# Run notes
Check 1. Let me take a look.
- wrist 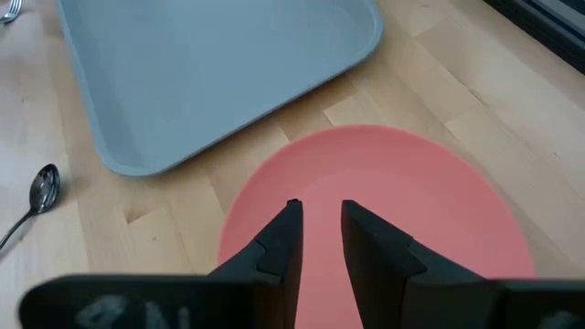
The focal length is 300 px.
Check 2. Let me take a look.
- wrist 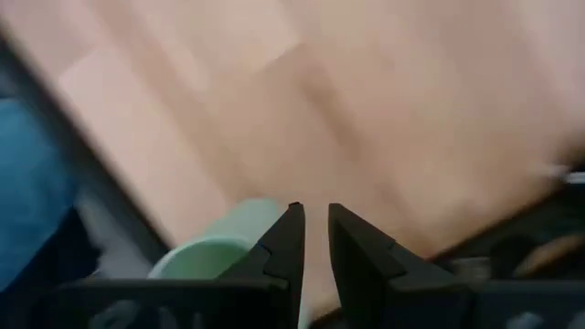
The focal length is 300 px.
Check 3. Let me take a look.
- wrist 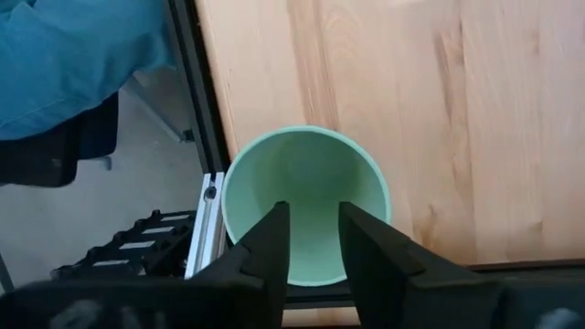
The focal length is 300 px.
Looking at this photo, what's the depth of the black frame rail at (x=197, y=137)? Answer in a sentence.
From the lens, the black frame rail at (x=197, y=137) is about 10.3 inches away.

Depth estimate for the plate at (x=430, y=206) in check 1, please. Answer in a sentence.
Along the camera's viewing axis, the plate at (x=430, y=206) in check 1 is 10.5 inches out.

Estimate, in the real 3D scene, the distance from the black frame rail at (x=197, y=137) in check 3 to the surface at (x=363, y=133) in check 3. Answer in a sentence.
Measured in 3D, the distance from the black frame rail at (x=197, y=137) in check 3 to the surface at (x=363, y=133) in check 3 is 5.6 inches.

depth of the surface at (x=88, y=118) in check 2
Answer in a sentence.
The distance between the lens and the surface at (x=88, y=118) in check 2 is 9.8 inches.

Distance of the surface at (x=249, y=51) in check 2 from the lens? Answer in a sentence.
Judging by eye, the surface at (x=249, y=51) in check 2 is 8.9 inches from the camera.

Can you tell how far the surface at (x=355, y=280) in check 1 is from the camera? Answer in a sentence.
From the lens, the surface at (x=355, y=280) in check 1 is about 3.5 inches away.

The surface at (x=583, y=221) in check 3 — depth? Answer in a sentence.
The surface at (x=583, y=221) in check 3 is at a depth of 8.5 inches.

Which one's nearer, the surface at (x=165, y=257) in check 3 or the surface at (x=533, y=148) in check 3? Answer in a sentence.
Of the surface at (x=165, y=257) in check 3 and the surface at (x=533, y=148) in check 3, the one in front from the camera's view is the surface at (x=533, y=148) in check 3.

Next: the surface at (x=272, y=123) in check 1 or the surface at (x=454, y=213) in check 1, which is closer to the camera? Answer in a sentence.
Of the surface at (x=272, y=123) in check 1 and the surface at (x=454, y=213) in check 1, the camera is closer to the surface at (x=454, y=213) in check 1.

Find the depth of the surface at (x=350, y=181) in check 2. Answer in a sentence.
Looking through the camera, the surface at (x=350, y=181) in check 2 is about 9.7 inches away.

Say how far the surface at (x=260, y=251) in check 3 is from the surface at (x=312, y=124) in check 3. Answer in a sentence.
As the crow flies, the surface at (x=260, y=251) in check 3 to the surface at (x=312, y=124) in check 3 is 7.2 inches.

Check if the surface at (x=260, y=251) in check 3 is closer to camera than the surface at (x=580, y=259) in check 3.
Yes

